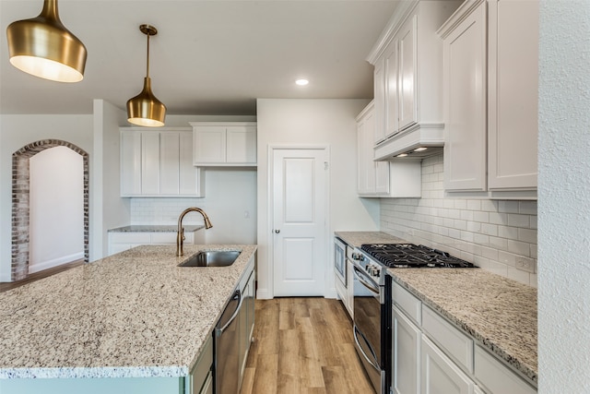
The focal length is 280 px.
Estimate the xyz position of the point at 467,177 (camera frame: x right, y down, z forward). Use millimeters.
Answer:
(884, -99, 1421)

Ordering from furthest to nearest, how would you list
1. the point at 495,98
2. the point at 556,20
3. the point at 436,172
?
the point at 436,172 → the point at 495,98 → the point at 556,20

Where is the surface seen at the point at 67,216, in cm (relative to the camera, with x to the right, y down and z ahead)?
(-467, 40, 571)

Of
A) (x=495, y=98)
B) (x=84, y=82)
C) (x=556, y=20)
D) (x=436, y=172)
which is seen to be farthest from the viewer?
(x=84, y=82)

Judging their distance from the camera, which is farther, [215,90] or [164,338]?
[215,90]

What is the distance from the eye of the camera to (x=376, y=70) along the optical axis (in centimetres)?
251

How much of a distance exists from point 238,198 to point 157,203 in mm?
1292

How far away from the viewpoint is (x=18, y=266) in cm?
447

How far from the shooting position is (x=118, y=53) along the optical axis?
8.42 ft

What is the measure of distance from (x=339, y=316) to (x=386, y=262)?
1.60 m

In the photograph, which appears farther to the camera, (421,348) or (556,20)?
(421,348)

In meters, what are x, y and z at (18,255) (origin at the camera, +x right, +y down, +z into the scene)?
(-4.43, 0.93, 4.46)

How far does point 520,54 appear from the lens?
109 centimetres

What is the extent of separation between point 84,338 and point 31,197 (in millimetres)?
5676

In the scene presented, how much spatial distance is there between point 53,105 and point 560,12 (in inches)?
214

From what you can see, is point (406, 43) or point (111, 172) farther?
point (111, 172)

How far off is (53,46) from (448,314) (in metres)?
1.92

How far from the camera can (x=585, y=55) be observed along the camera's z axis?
1.51ft

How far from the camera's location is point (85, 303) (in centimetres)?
120

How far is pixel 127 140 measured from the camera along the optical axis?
13.7ft

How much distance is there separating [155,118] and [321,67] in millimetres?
1713

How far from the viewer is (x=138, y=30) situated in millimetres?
2227

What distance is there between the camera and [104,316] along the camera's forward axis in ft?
3.49
